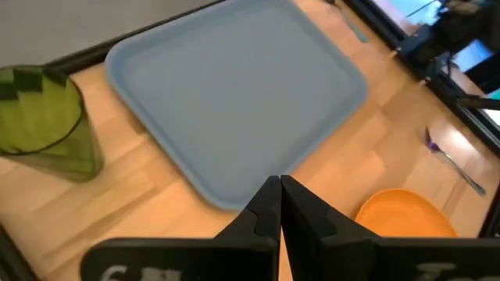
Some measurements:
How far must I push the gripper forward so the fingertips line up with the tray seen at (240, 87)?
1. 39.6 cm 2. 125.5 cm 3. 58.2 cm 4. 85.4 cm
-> 1
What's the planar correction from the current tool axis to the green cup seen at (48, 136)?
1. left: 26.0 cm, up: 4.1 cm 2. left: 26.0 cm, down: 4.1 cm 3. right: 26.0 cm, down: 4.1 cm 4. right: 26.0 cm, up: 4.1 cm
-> 2
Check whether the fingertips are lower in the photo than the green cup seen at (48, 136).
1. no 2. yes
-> 2
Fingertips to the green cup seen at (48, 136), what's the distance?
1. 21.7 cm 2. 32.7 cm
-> 2
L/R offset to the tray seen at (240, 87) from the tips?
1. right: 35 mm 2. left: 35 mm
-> 2
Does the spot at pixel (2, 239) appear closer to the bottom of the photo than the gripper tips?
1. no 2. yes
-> 2
